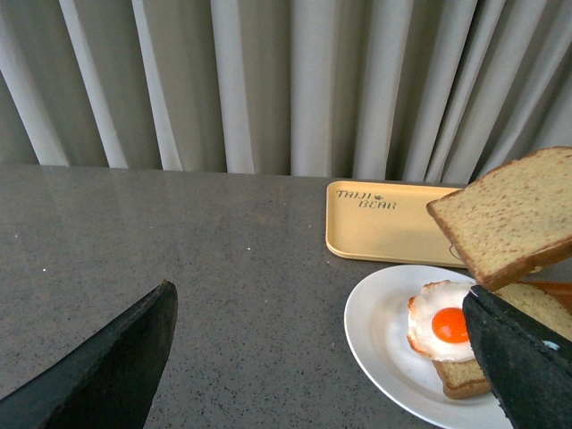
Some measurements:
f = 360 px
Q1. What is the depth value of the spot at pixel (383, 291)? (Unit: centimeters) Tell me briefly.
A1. The camera is separated from the spot at pixel (383, 291) by 41.6 cm.

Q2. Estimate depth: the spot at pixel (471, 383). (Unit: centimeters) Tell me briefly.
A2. The spot at pixel (471, 383) lies at roughly 31.8 cm from the camera.

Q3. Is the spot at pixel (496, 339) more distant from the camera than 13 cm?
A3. nope

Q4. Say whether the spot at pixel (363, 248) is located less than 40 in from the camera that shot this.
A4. yep

